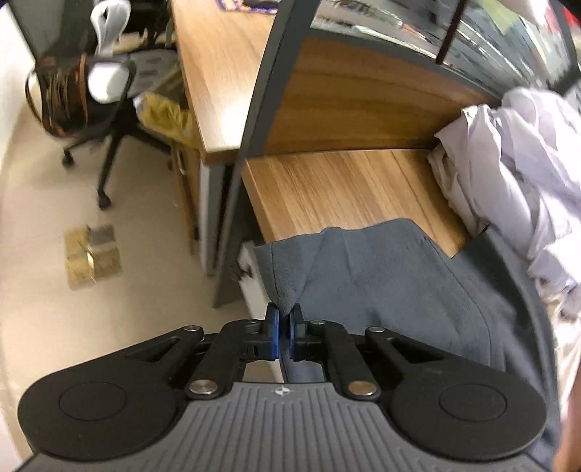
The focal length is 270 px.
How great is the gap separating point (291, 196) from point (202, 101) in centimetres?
16.7

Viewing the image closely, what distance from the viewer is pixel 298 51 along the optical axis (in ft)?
0.489

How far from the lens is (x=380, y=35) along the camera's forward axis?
0.154m

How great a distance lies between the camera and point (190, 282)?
88.8 cm

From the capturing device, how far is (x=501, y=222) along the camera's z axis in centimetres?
25.7

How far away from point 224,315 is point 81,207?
734 millimetres

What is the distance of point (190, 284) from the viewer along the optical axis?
88.5 centimetres

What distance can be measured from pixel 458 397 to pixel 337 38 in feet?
0.665

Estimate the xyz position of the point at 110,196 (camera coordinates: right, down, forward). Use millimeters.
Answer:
(-720, -187, 922)

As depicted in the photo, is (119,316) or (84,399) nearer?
(84,399)

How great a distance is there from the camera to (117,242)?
865mm

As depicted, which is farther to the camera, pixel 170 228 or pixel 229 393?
pixel 170 228

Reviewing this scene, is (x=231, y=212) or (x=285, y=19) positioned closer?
(x=285, y=19)

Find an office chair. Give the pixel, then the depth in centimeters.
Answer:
[109,91], 58.1 centimeters

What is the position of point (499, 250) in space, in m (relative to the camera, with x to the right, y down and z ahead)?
(0.255, 0.009, 0.256)

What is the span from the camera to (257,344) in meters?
0.096

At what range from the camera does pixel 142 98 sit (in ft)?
1.330

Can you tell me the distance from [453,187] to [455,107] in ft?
0.344
